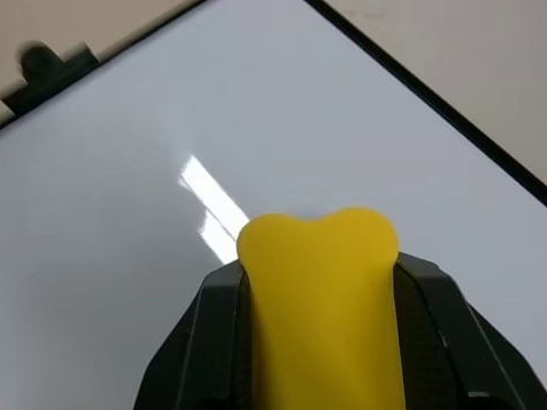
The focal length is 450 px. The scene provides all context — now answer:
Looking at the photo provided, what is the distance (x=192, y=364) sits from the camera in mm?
64

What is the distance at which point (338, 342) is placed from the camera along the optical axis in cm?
8.4

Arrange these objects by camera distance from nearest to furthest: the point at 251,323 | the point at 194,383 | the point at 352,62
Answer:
the point at 194,383, the point at 251,323, the point at 352,62

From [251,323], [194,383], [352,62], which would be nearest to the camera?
[194,383]

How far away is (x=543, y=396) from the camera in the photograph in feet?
0.201

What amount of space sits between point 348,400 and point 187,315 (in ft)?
0.108

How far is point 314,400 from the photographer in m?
0.079

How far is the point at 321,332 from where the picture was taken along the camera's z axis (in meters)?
0.085

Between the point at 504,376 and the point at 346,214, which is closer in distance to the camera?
the point at 504,376

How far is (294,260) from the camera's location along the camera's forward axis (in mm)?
92

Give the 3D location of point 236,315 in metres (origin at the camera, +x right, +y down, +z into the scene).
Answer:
(-0.006, 0.018, 0.074)

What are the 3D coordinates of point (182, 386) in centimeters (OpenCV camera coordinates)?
(-1.3, 2.6, 6.2)

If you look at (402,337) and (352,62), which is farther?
(352,62)

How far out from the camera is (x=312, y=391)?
80 mm

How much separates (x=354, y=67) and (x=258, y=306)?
108mm

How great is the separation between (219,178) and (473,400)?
114 mm

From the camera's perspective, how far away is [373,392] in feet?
0.261

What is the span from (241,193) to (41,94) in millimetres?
89

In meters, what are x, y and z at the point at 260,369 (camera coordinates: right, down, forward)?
(-0.002, 0.031, 0.083)

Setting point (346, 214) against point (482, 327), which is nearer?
point (482, 327)

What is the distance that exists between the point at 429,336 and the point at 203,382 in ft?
0.116

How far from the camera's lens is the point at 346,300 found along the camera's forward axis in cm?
8.7
